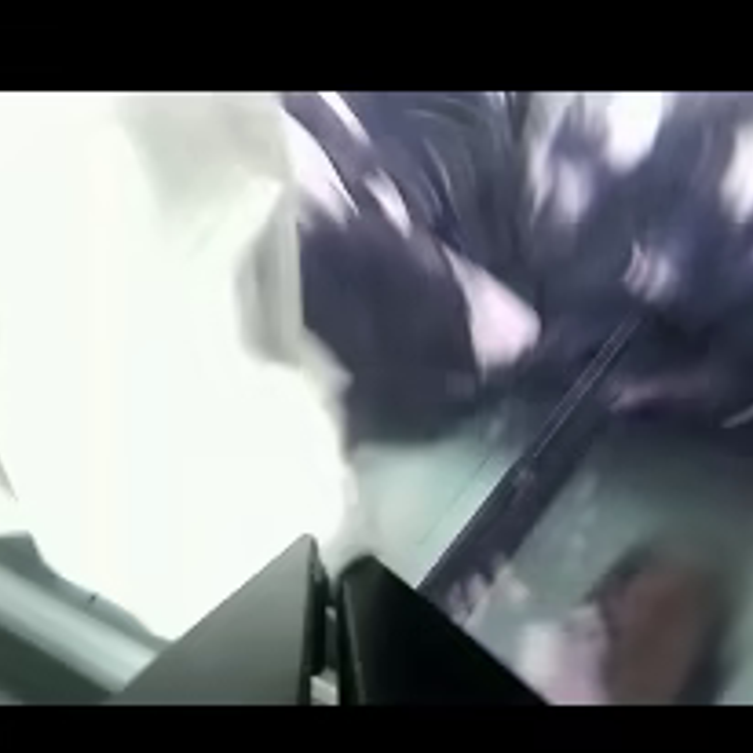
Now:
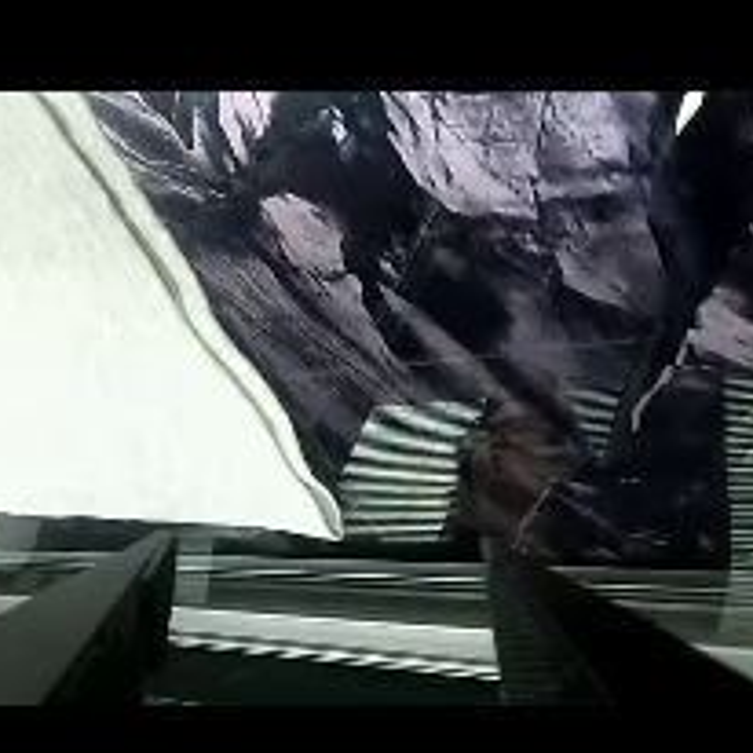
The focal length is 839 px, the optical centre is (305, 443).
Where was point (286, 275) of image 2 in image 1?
out of view
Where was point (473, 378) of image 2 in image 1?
out of view
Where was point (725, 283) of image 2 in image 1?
out of view
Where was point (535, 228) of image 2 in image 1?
out of view
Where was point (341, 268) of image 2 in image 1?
out of view
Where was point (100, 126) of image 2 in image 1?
out of view
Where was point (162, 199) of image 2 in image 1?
out of view
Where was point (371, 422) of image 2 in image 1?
out of view
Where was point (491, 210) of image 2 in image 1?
out of view
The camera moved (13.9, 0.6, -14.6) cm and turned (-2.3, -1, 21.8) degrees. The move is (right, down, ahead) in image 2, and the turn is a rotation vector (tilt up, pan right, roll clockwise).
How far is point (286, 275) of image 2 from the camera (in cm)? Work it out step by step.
In image 1: out of view, so can't triangulate
Depth: about 29.7 cm
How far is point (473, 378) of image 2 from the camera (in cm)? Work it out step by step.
In image 1: out of view, so can't triangulate
Depth: about 30.0 cm
